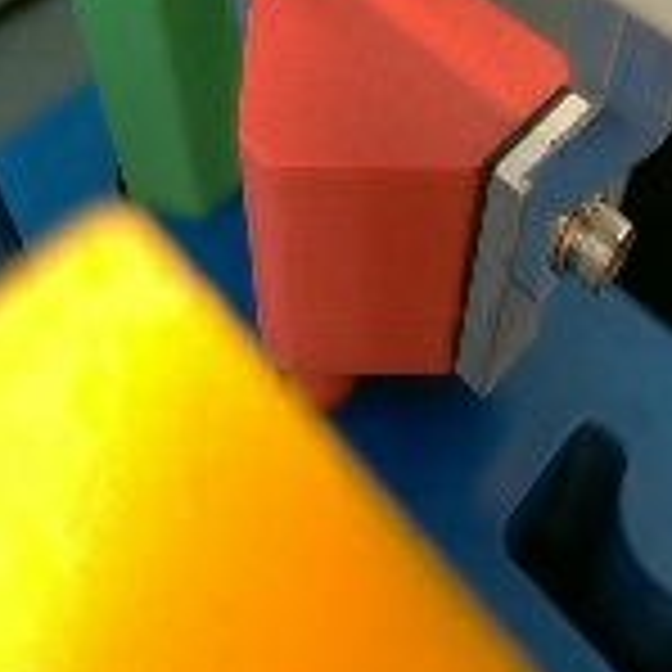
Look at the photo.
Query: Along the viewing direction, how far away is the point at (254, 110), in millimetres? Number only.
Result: 112
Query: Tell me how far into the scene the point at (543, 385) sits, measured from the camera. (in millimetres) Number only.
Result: 150
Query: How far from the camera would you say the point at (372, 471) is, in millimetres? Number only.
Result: 141
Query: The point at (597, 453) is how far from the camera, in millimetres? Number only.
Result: 149
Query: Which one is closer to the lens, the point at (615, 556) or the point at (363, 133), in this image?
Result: point at (363, 133)
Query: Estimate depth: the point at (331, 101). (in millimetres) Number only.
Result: 114
